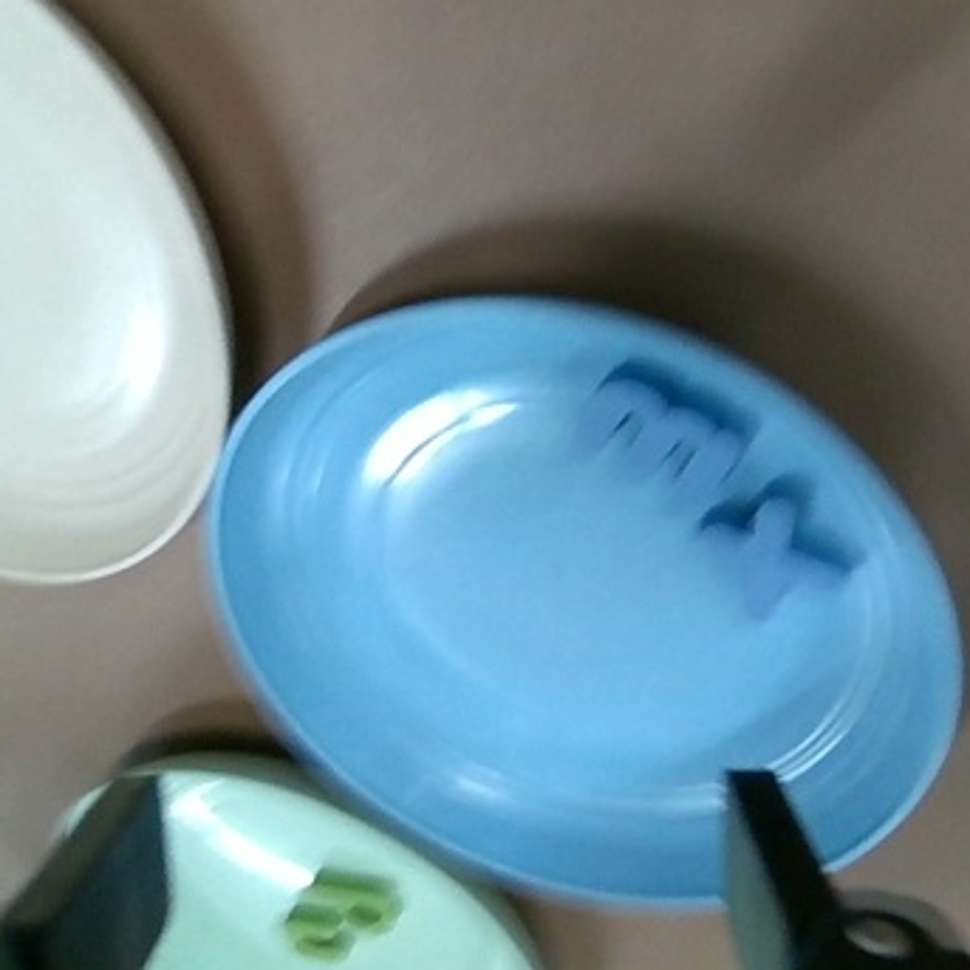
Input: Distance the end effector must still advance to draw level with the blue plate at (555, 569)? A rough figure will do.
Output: The blue plate at (555, 569): 5 in.
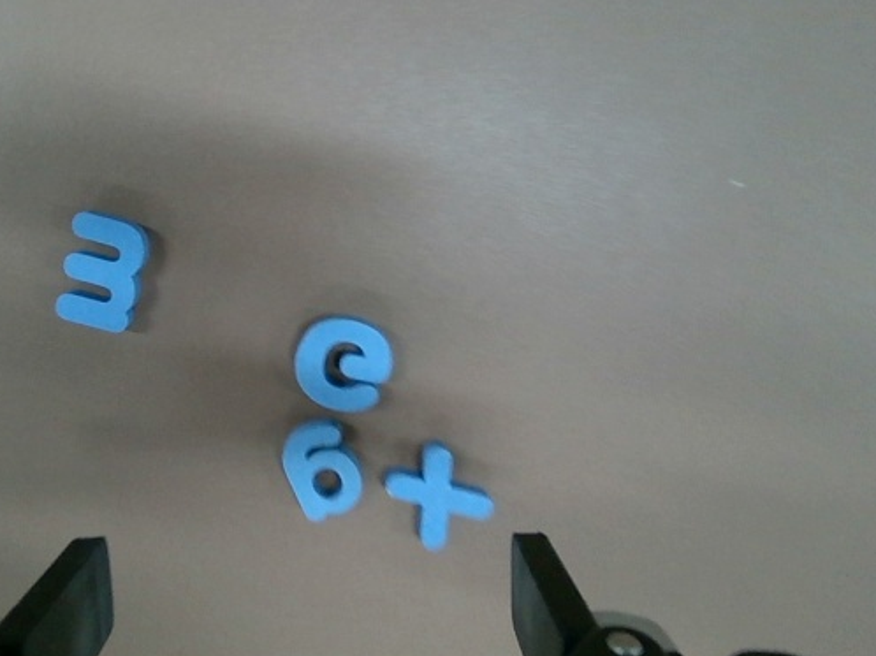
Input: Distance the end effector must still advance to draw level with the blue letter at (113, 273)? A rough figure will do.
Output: The blue letter at (113, 273): 3 in.
